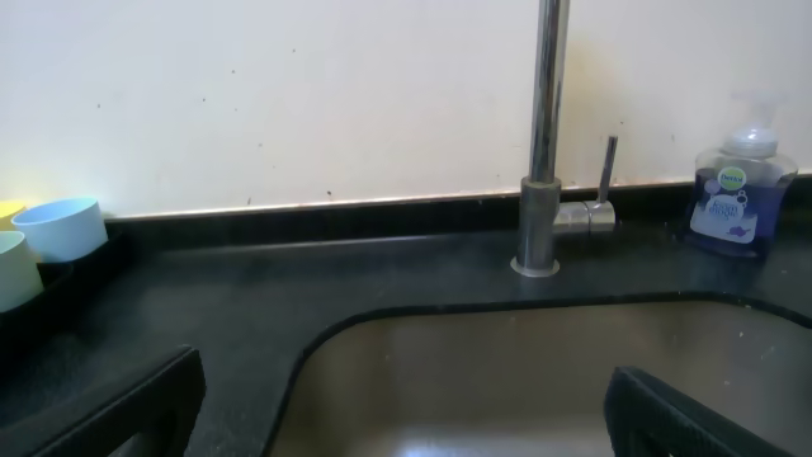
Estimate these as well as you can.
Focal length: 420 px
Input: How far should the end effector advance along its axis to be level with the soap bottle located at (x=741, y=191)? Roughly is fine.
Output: 12 inches forward.
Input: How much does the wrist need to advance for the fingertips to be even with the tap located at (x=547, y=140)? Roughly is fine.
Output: The tap located at (x=547, y=140) is 12 inches ahead.
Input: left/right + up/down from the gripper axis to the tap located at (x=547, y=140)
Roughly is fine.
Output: To center the tap located at (x=547, y=140) on the tool axis, the gripper moves 5 inches right and 1 inch down.
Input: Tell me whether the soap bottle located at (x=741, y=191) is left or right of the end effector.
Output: Easy: right.
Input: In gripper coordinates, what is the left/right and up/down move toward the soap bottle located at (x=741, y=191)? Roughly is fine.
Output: The gripper should go 13 inches right and 3 inches down.
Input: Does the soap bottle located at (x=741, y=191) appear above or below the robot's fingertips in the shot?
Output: The soap bottle located at (x=741, y=191) appears above the robot's fingertips in the shot.
